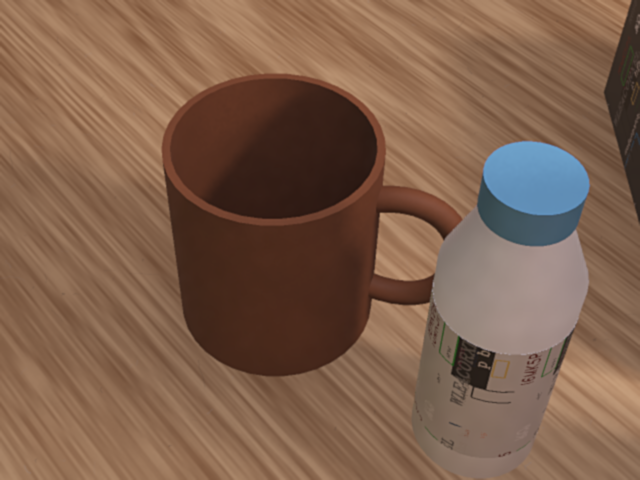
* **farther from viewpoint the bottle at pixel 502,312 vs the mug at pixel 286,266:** the mug
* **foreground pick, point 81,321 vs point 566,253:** point 566,253
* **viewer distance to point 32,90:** 505 mm
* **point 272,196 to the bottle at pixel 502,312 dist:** 157 mm
